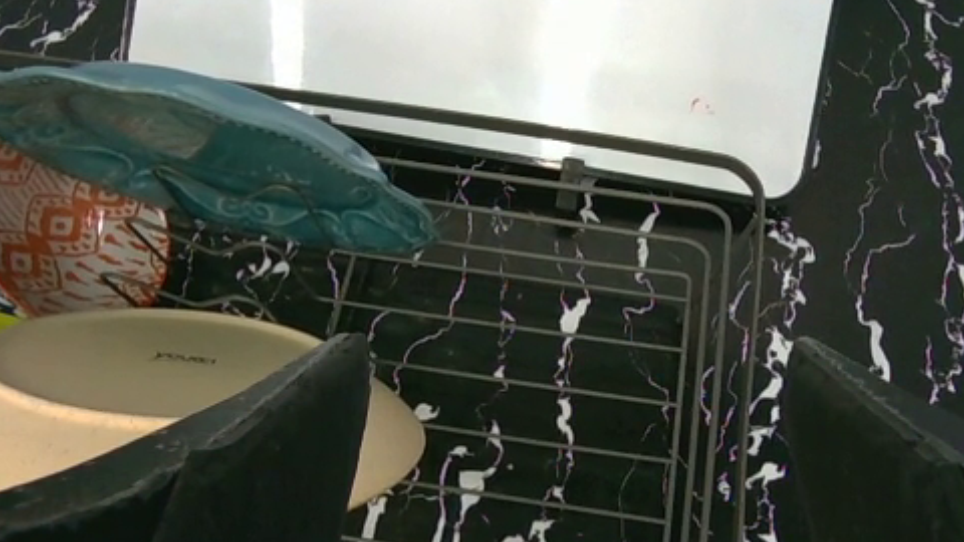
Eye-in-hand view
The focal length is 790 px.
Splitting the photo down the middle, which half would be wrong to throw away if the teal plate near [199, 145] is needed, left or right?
left
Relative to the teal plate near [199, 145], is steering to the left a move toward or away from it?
toward
